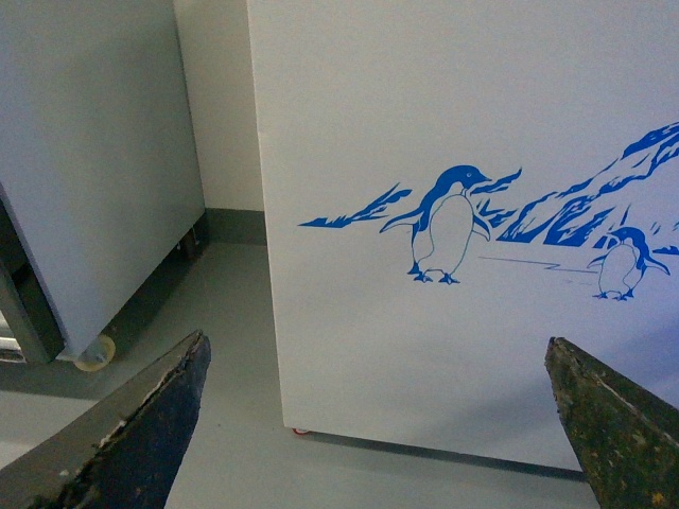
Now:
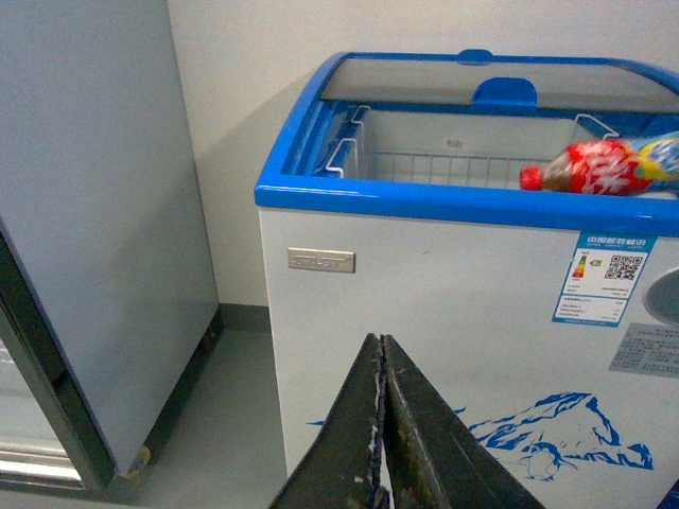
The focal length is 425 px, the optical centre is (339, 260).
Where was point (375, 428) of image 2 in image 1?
on the gripper
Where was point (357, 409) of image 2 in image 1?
on the gripper
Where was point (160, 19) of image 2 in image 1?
[164, 13]
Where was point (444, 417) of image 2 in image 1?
on the gripper
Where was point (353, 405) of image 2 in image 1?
on the gripper
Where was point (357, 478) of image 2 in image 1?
on the gripper
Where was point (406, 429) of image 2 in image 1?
on the gripper
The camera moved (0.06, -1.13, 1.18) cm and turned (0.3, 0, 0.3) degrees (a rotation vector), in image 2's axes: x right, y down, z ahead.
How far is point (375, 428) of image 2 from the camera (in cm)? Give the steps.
In image 1: it moves with the camera, so can't triangulate
Estimated depth ~ 6.9 cm
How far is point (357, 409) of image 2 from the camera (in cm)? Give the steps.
In image 1: it moves with the camera, so can't triangulate
Estimated depth ~ 7.3 cm
